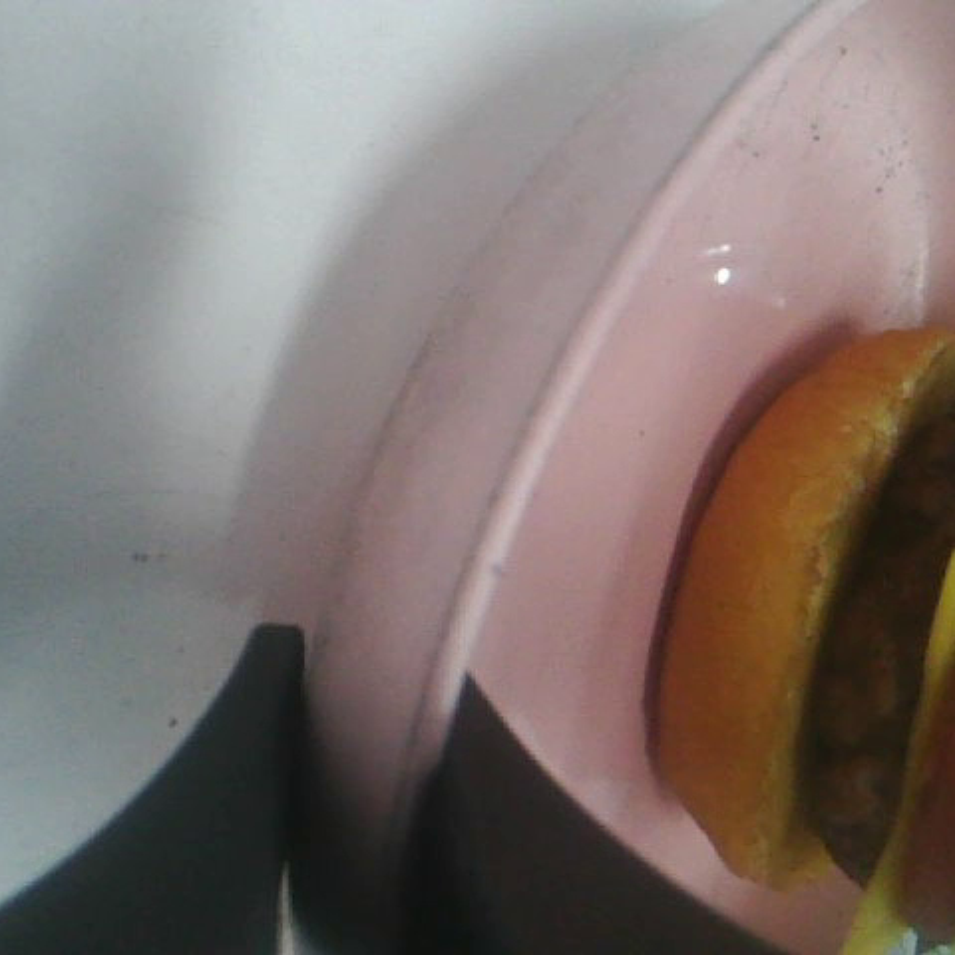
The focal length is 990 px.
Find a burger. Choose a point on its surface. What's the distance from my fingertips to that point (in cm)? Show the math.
Where the fingertips would meet: pixel (385, 775), depth: about 11.6 cm
Burger: pixel (816, 727), depth: about 14.8 cm
Forward = object depth - fingertip depth = 14.8 - 11.6 = 3.2 cm
Right of the fingertips: about 6.5 cm
Down from the fingertips: about 0.3 cm
Distance = sqrt(forward^2 + right^2 + down^2) = sqrt(3.2^2 + 6.5^2 + 0.3^2) = 7.3 cm
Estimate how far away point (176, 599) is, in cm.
13.2
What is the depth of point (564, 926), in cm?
6.2
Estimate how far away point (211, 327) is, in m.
0.127
